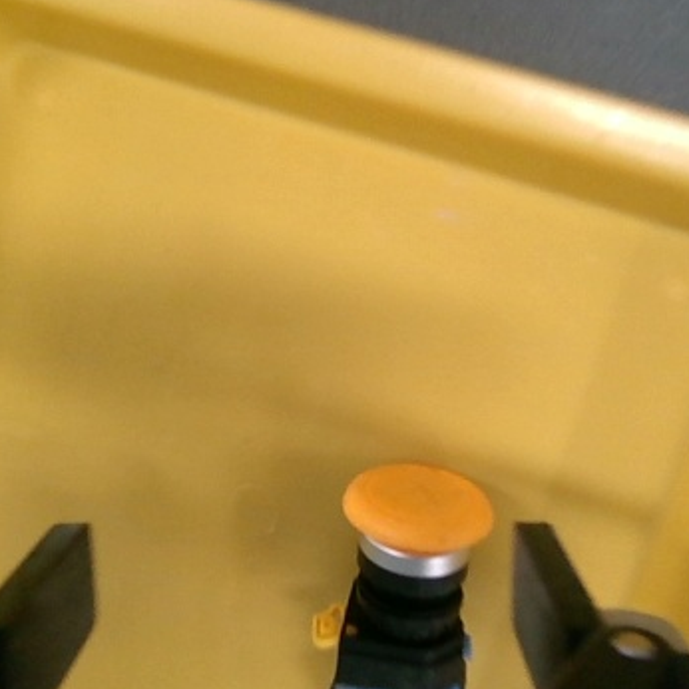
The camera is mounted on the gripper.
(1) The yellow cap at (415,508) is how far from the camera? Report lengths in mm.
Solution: 194 mm
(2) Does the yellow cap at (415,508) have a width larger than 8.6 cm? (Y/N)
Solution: N
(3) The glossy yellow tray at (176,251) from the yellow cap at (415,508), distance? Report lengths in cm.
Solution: 9.7 cm
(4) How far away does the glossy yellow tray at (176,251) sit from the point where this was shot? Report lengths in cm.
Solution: 22.2 cm
